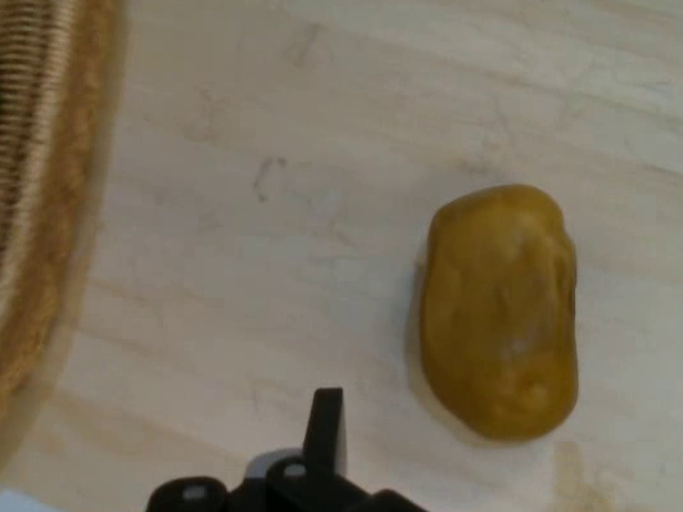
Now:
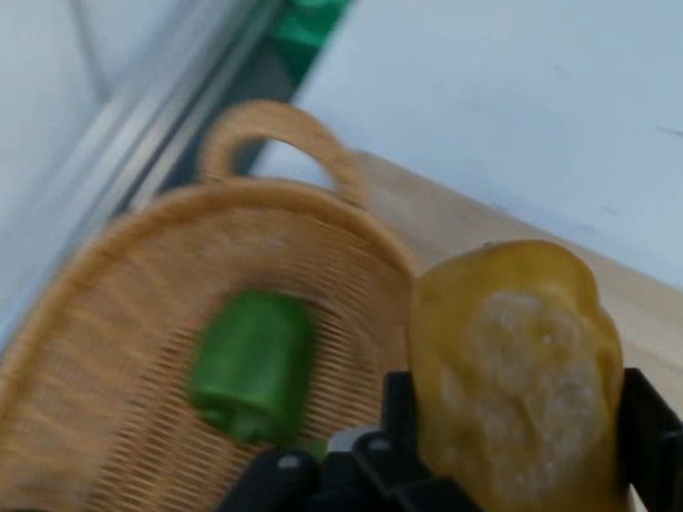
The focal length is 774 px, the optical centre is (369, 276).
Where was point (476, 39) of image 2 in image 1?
out of view
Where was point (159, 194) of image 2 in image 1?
out of view
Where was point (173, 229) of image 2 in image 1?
out of view
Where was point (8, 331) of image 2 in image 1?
out of view
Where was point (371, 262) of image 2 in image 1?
out of view
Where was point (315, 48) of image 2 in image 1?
out of view
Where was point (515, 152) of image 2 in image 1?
out of view
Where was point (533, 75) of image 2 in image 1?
out of view
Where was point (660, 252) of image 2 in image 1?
out of view
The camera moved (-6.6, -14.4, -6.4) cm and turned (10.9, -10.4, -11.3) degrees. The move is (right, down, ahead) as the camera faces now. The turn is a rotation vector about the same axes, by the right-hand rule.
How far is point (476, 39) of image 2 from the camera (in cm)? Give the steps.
Same point in image 1: out of view, so can't triangulate
Estimated depth ≈ 63.2 cm
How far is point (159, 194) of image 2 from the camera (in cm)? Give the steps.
Same point in image 1: out of view, so can't triangulate
Estimated depth ≈ 70.4 cm
